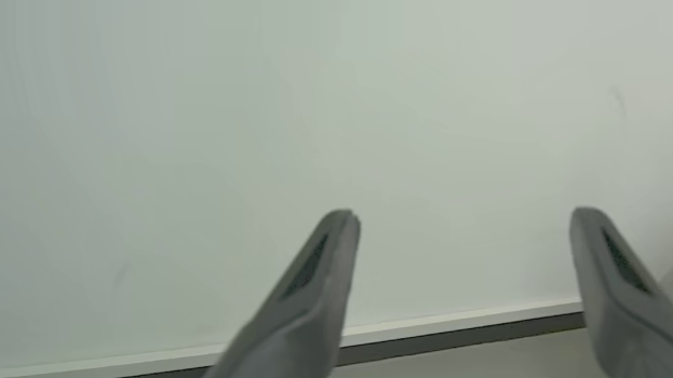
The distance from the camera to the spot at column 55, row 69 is 0.557 m.
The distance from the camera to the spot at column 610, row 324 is 0.074 m.
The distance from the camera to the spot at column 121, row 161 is 0.610 m.
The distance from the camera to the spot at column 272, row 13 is 0.560 m.
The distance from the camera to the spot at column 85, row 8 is 0.535 m.
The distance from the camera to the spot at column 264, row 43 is 0.572 m.
